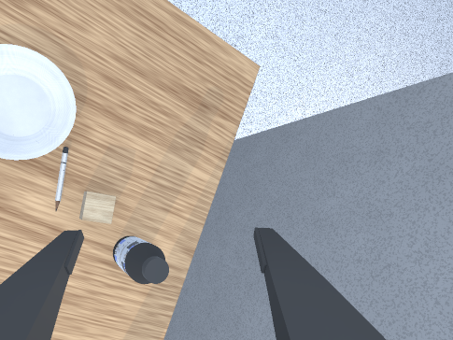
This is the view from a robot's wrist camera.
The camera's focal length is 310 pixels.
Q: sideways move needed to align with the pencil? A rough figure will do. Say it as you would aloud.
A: One hundred seventy-four millimetres left.
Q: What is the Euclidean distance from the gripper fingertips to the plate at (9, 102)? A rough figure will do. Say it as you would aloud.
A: Four hundred two millimetres.
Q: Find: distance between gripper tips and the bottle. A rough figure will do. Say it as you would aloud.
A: Two hundred sixty-nine millimetres.
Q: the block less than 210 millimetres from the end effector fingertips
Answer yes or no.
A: No.
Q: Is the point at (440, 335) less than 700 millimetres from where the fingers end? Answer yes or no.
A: Yes.
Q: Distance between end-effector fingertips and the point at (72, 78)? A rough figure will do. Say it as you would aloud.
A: Four hundred fourteen millimetres.
